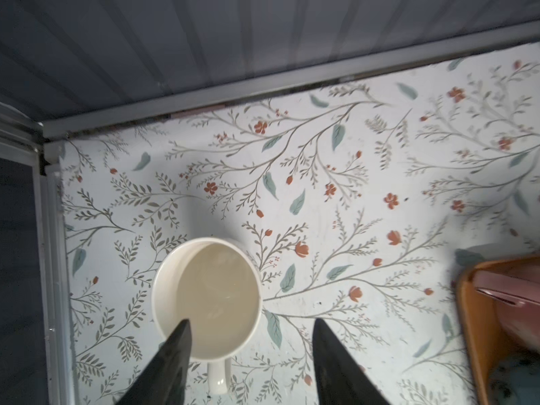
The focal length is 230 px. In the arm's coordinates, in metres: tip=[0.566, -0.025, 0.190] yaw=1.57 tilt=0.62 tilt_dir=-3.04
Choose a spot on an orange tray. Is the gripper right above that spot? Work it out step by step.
Orange tray: pixel (490, 345)
Where the gripper would land: (259, 273)
Offset right in the picture ≈ 0.245 m
Offset up in the picture ≈ -0.069 m
Picture right, in the arm's axes = (cos(yaw), sin(yaw)) = (cos(1.57), sin(1.57)) = (0.001, 1.000)
Picture up, in the arm's axes = (-sin(yaw), cos(yaw)) = (-1.000, 0.001)
Move = offset right × picture right + offset up × picture up = 0.245 × (0.001, 1.000) + (-0.069) × (-1.000, 0.001) = (0.069, 0.245) m
New position = tip + move = (0.566, -0.025) + (0.069, 0.245) = (0.635, 0.220) m
Length of the move = √(0.069² + 0.245²) = 0.255 m
Lined up (within 0.02 m)? 0.255 ≥ 0.02, so no
